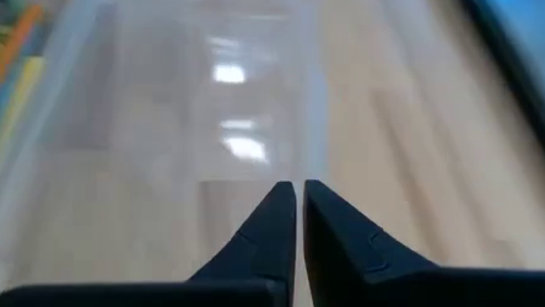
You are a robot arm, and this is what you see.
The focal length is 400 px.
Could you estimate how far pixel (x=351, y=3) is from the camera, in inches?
Approx. 13.2 in
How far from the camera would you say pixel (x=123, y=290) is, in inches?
Approx. 1.4 in
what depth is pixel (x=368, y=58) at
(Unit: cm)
Approx. 30.8 cm
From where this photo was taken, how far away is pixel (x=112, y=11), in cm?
Approx. 24.9 cm
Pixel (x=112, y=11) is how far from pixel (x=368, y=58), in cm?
Approx. 18.9 cm
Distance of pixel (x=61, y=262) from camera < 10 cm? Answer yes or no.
No
